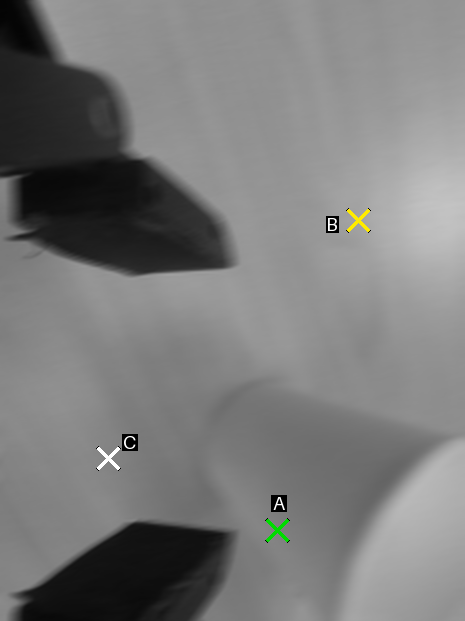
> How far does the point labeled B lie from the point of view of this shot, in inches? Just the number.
8.4
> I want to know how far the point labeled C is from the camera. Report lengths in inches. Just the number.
6.6
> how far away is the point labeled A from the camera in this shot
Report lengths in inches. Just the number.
5.5
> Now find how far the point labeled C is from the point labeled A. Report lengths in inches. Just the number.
2.7
